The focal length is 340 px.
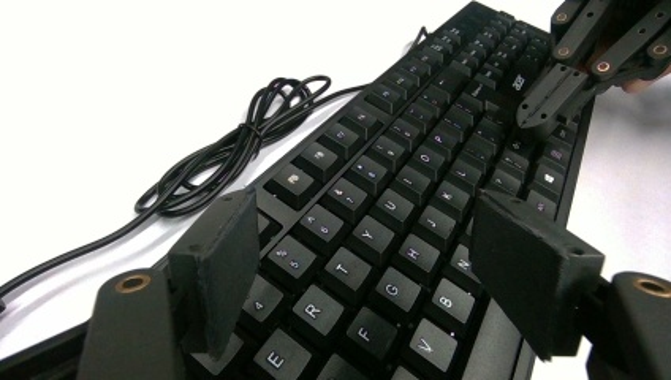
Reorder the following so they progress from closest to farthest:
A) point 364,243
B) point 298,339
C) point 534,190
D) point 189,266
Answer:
point 189,266
point 298,339
point 364,243
point 534,190

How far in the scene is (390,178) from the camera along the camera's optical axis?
0.543ft

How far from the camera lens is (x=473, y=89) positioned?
0.222 meters

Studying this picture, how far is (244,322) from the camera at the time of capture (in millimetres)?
112

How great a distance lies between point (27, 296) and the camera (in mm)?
123

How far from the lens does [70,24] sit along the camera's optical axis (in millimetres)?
235

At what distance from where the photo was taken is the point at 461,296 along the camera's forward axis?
0.130m

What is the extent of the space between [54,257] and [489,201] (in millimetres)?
149

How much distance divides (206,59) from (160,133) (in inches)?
3.06

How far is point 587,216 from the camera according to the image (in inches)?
7.57

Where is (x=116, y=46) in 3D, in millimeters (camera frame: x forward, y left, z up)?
(228, 147, 96)

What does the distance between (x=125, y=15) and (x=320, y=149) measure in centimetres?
20.8

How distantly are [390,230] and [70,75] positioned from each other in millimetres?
207

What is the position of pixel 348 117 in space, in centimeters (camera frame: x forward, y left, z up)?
(18.0, -0.7, 3.8)

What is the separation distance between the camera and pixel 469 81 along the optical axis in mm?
234

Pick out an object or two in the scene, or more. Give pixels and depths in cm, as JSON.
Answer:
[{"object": "letter keys", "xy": [396, 197], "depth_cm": 15.3}]

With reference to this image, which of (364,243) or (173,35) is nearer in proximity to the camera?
(364,243)

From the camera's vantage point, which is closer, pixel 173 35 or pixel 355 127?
pixel 355 127
